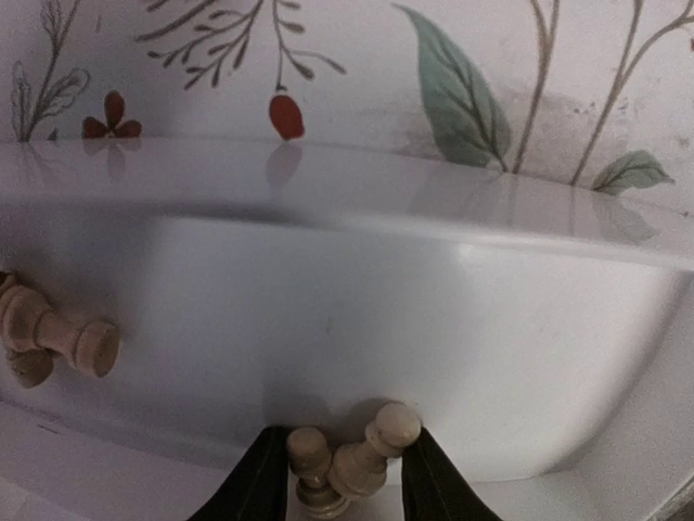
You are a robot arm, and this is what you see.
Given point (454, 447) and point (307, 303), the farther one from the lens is point (454, 447).
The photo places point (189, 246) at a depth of 68 mm.
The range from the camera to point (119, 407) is 91 mm.
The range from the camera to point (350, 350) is 78 mm.
